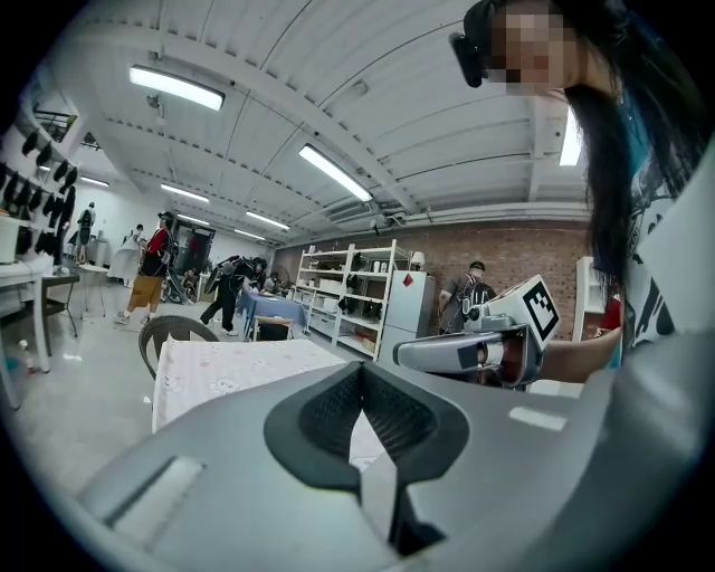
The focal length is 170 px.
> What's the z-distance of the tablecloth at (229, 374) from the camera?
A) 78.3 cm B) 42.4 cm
B) 42.4 cm
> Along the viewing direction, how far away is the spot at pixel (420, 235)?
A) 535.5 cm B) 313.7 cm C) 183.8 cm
B) 313.7 cm
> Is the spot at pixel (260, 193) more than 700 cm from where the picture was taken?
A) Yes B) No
B) No
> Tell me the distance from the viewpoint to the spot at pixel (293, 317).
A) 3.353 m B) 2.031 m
B) 2.031 m
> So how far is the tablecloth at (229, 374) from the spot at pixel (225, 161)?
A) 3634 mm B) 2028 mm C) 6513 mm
A) 3634 mm
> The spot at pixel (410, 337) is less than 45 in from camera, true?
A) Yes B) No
B) No
